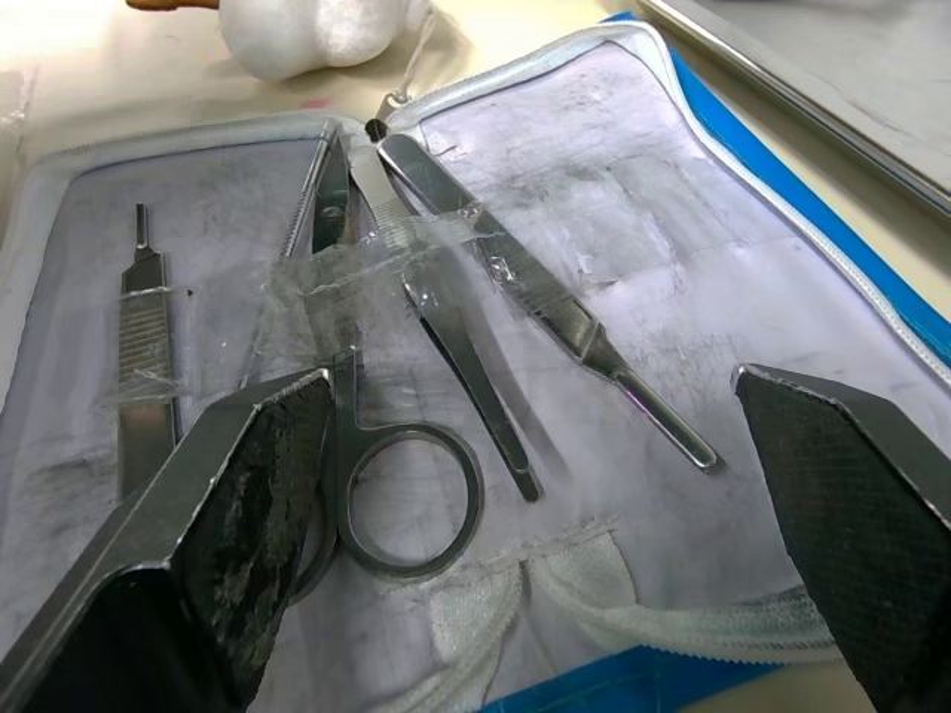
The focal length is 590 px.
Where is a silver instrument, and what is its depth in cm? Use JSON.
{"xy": [523, 278], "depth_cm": 12.1}
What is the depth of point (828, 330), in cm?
10.7
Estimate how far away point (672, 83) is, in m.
0.16
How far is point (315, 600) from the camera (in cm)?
8.4
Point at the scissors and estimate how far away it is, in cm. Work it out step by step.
Location: (354, 444)
Edges: (318, 476), (482, 503)
Size in pixels = √((482 - 318)² + (503 - 476)²) = 166 px
True size ≈ 2.7 cm
Depth = focal length × true size / size in pixels = 590 × 2.7 / 166 = 9.6 cm
